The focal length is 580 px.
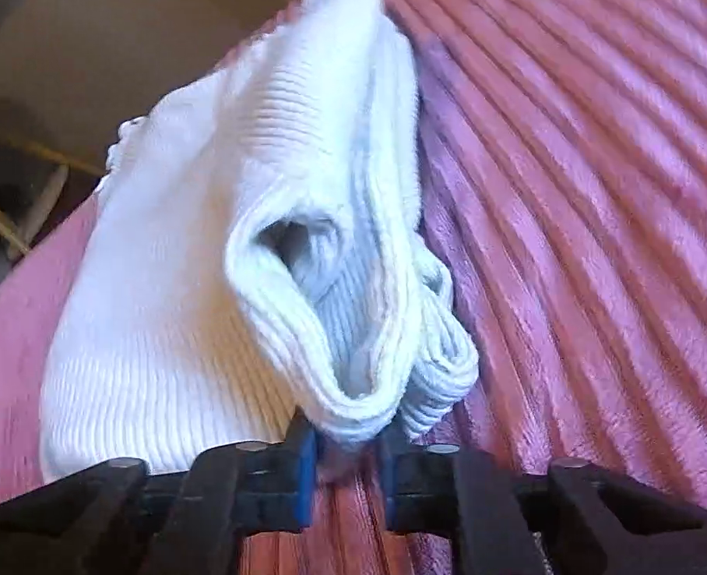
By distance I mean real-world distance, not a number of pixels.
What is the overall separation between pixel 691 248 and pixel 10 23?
2007mm

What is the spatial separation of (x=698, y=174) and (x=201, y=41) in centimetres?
181.6

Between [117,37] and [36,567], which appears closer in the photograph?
[36,567]

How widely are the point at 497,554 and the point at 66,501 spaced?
6.0 cm

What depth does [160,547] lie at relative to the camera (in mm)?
65

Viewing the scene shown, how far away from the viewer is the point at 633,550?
6.0 cm

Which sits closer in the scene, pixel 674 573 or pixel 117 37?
pixel 674 573

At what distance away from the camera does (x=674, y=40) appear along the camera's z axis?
154 mm

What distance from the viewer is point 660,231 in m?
0.131

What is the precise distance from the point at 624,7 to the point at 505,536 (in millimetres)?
187

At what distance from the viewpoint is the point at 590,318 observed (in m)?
0.134

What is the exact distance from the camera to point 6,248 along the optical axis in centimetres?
182.1

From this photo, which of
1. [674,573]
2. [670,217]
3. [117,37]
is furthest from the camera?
[117,37]

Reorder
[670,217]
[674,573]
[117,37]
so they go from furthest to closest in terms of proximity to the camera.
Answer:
1. [117,37]
2. [670,217]
3. [674,573]

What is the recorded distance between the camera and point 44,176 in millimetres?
1897

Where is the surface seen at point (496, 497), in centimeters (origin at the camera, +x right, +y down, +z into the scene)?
(2.1, 3.1, 7.9)

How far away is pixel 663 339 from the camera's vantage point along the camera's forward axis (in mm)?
118

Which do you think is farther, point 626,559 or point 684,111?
point 684,111

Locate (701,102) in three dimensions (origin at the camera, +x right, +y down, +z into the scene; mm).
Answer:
(99, -53, 138)

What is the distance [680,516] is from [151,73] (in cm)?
195.2

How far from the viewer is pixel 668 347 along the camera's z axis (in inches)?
4.58

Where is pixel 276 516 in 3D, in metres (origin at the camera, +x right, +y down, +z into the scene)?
(-0.013, 0.038, 0.092)

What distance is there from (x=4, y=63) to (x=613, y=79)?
2.023 metres
